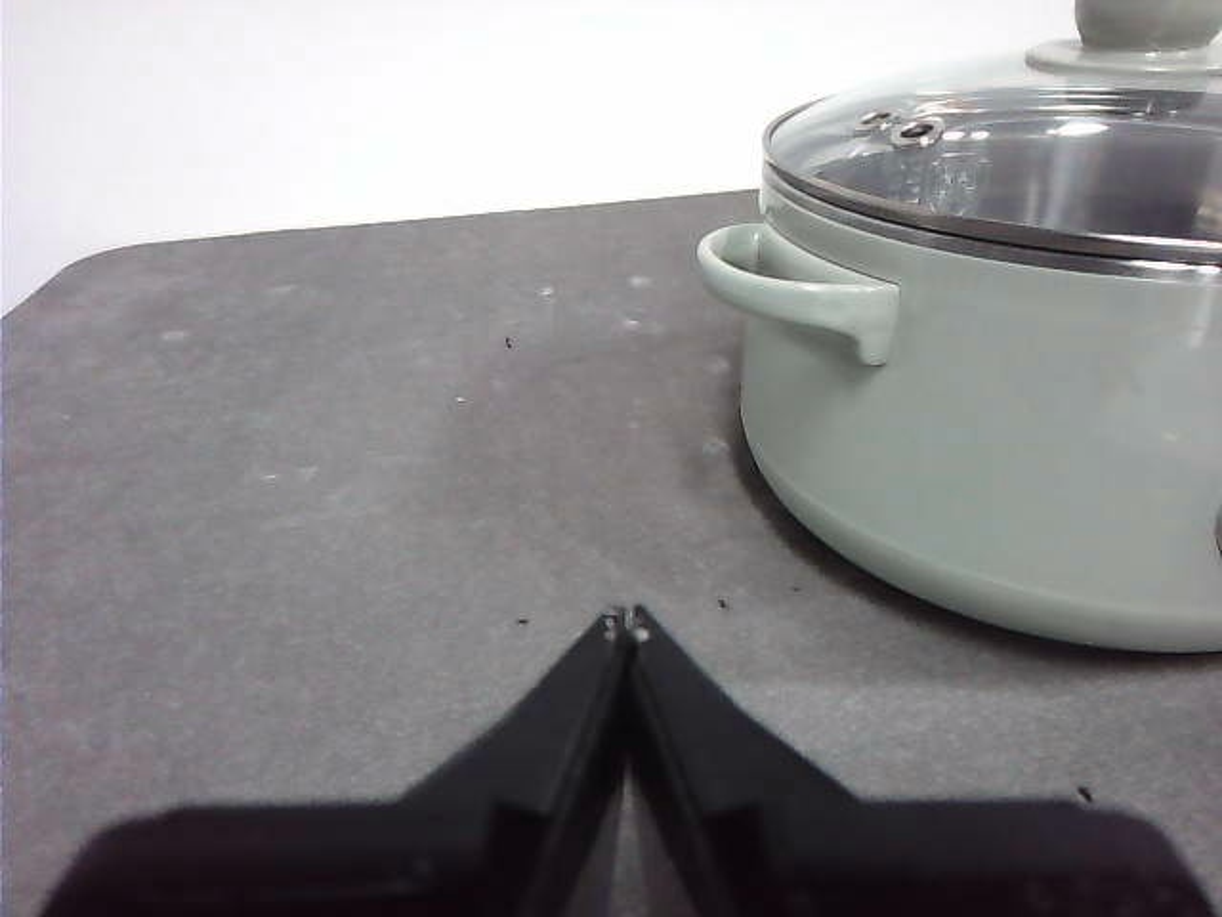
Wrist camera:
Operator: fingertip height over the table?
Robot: 0.120m
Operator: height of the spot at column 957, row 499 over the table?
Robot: 0.062m
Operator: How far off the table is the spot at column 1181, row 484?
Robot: 0.080m
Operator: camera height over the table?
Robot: 0.212m
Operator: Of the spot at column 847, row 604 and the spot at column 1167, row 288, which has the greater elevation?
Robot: the spot at column 1167, row 288
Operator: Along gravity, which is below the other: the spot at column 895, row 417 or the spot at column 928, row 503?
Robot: the spot at column 928, row 503
